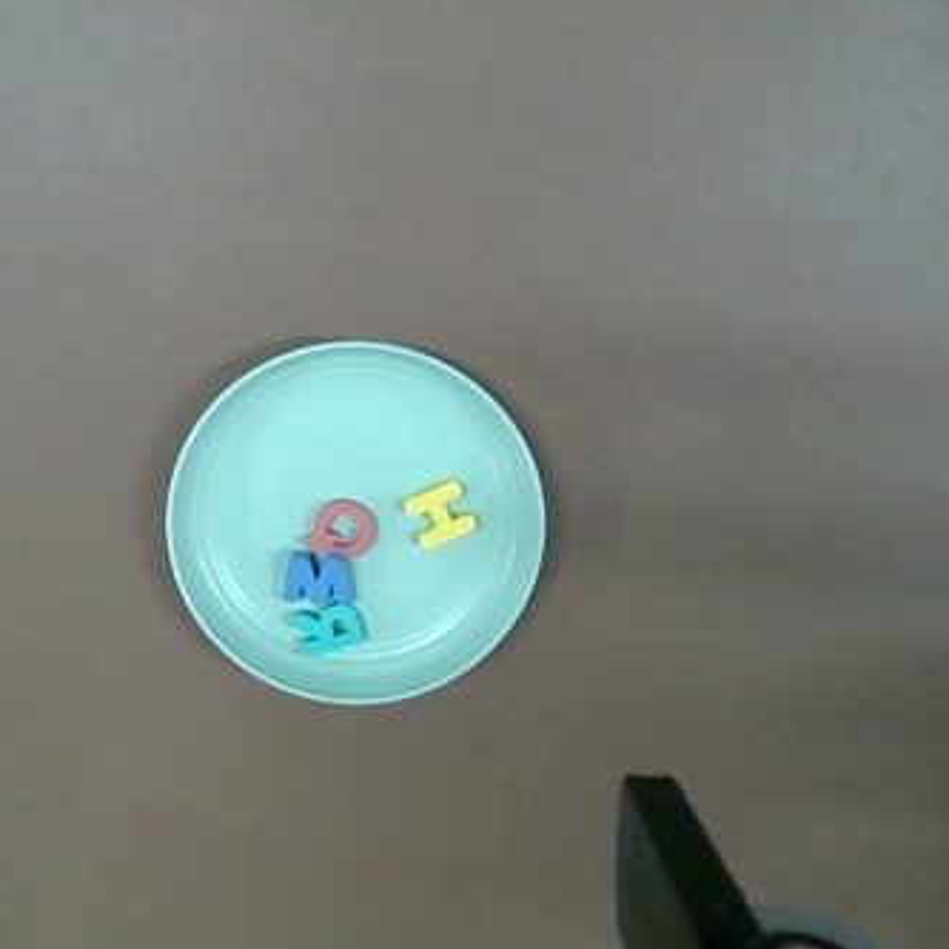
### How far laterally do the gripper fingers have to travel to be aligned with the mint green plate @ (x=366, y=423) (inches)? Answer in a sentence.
The left-right offset of the mint green plate @ (x=366, y=423) with respect to the end effector is 0.4 in to the right.

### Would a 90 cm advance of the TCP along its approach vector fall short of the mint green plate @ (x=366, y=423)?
No.

